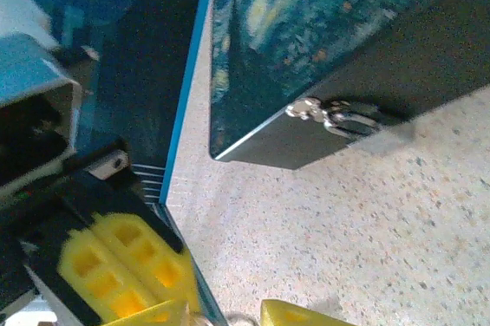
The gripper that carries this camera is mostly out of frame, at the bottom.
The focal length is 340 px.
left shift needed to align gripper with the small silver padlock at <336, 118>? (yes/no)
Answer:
no
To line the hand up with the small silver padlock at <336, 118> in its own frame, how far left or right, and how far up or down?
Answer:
right 0.067 metres / up 0.022 metres
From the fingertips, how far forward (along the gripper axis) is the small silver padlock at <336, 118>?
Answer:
0.130 metres
